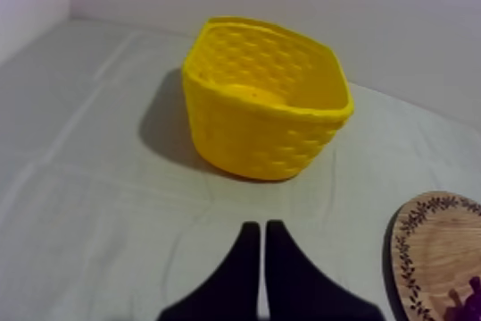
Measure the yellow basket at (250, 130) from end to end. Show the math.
Physical span: about 17.7 cm
Endpoints: (183, 70), (335, 131)
Span in the image = sqrt((335 - 183)^2 + (131 - 70)^2) = 164 px
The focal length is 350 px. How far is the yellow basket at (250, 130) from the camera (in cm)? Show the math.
Distance from the camera = focal length * physical span / span in the image = 350 * 17.7 / 164 = 37.8 cm
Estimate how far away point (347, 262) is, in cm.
35.5
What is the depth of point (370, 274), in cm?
34.7
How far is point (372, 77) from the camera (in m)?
0.712
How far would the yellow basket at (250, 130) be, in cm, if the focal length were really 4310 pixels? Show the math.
Distance from the camera = focal length * physical span / span in the image = 4310 * 17.7 / 164 = 465.2 cm
